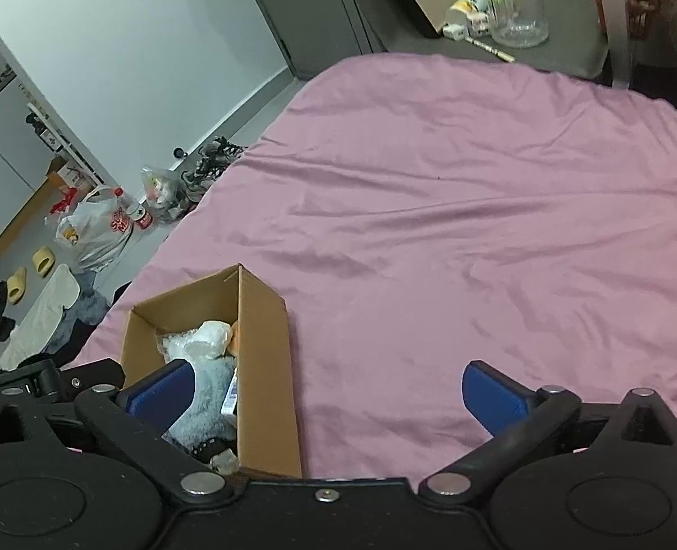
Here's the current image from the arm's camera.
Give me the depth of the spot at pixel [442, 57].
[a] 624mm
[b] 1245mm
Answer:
[a] 624mm
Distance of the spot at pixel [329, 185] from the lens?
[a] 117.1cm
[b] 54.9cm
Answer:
[b] 54.9cm
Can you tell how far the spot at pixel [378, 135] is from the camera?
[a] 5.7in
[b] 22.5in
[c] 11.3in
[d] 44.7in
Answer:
[b] 22.5in
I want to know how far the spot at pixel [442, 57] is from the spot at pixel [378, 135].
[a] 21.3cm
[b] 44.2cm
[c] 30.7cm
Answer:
[a] 21.3cm
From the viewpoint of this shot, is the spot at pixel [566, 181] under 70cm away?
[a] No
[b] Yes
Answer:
[b] Yes
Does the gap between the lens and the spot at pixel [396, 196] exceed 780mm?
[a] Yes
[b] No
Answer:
[b] No
